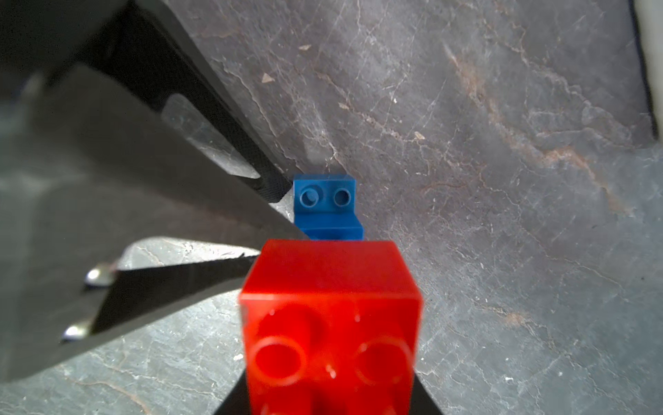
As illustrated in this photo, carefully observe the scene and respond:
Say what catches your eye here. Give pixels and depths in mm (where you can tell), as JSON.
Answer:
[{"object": "big red brick", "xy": [330, 315]}, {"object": "blue brick", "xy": [327, 205], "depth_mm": 124}]

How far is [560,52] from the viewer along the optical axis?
0.133 metres

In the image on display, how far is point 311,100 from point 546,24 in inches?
5.37

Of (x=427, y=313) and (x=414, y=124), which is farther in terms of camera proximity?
(x=427, y=313)

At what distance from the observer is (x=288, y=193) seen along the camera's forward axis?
0.441ft

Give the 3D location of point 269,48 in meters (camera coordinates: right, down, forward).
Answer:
(-0.029, -0.072, 0.117)

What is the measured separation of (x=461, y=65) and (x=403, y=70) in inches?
1.33

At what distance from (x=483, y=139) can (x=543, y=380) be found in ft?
0.661

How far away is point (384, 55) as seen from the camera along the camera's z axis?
0.123 m

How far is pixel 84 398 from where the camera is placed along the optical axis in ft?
0.497

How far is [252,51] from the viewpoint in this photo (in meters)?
0.117

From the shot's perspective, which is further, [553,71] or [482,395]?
[482,395]

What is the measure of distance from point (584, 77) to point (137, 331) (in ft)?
1.007

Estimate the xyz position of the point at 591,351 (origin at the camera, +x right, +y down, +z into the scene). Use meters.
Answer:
(0.219, 0.116, 0.192)

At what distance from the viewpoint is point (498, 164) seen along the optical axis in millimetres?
145

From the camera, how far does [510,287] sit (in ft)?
0.550

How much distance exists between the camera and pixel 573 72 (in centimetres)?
13.6

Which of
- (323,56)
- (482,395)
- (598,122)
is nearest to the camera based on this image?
(323,56)
